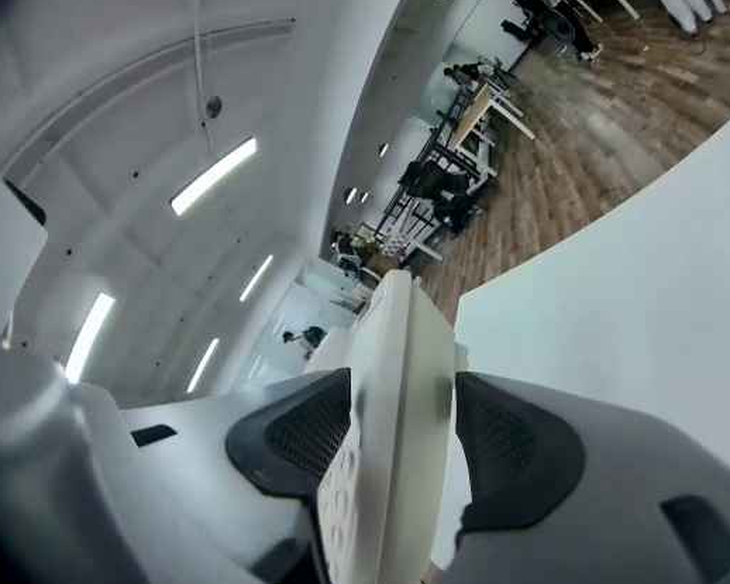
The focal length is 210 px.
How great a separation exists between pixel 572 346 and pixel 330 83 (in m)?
3.31

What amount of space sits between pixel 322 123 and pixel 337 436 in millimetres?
3458

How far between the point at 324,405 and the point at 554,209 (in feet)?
6.09

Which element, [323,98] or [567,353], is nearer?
[567,353]

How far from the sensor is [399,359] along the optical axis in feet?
0.34

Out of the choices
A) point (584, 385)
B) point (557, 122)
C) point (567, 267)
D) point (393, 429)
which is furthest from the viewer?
point (557, 122)

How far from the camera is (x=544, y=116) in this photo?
4.740ft

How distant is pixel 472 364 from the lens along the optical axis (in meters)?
0.46

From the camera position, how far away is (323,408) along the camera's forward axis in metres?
0.09

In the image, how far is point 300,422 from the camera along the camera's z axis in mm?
74

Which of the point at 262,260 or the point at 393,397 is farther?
the point at 262,260

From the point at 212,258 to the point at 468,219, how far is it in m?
3.86

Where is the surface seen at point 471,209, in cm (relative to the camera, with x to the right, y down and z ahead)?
(126.3, -98.2, 221.3)

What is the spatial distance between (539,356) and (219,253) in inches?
159.38

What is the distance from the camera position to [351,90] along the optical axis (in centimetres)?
198.1

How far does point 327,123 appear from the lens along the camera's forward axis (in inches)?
97.05

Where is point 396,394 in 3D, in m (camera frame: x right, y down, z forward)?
(0.015, 0.051, 0.101)

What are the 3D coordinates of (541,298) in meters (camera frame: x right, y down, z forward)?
(0.341, 0.021, 0.330)

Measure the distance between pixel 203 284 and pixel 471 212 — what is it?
13.864ft

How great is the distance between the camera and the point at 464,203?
2185mm

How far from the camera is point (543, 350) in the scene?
0.29 meters

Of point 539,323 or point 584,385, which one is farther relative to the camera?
point 539,323

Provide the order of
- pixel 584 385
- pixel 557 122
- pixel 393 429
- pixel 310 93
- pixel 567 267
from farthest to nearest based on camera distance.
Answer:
pixel 310 93
pixel 557 122
pixel 567 267
pixel 584 385
pixel 393 429
